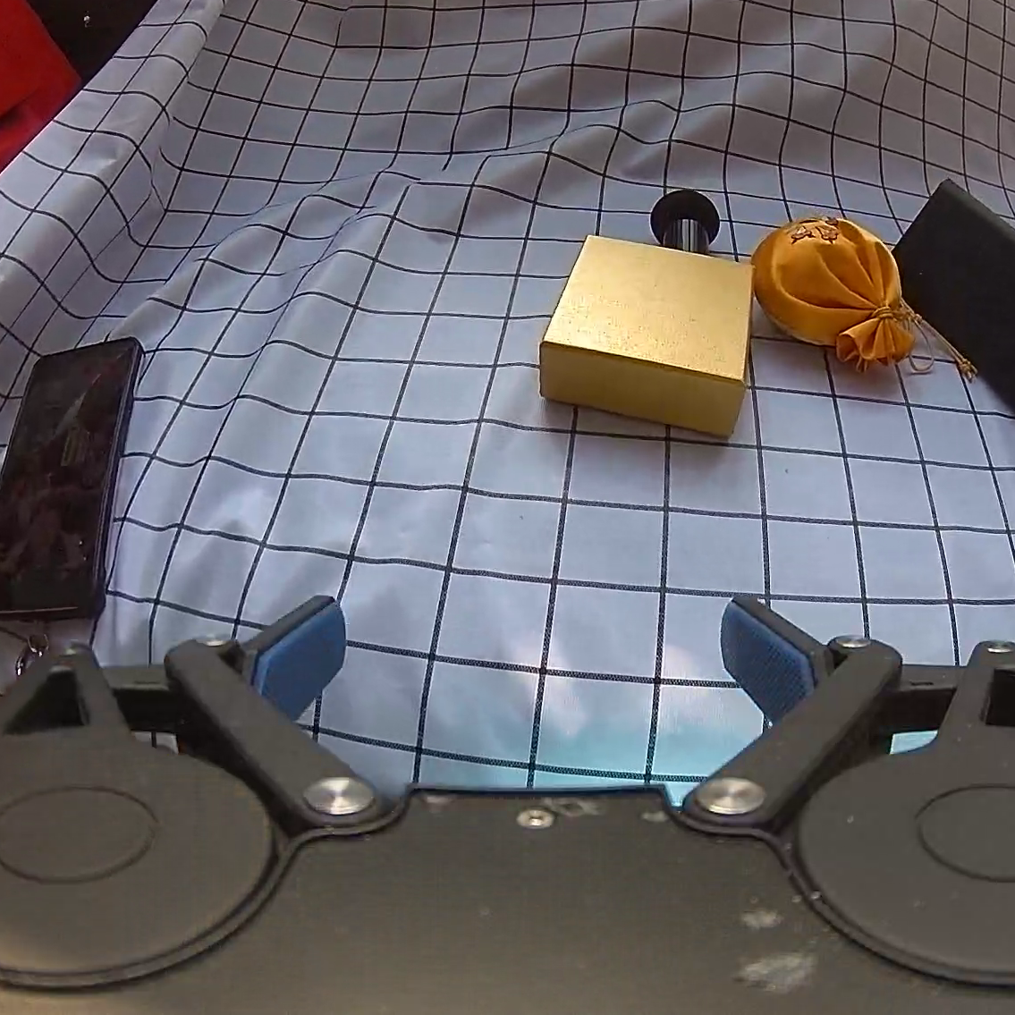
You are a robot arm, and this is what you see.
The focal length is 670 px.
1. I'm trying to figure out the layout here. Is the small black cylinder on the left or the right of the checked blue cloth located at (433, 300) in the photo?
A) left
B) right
B
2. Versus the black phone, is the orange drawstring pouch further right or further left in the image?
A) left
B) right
B
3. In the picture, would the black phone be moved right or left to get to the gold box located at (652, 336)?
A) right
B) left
A
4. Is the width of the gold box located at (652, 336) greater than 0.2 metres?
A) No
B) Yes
A
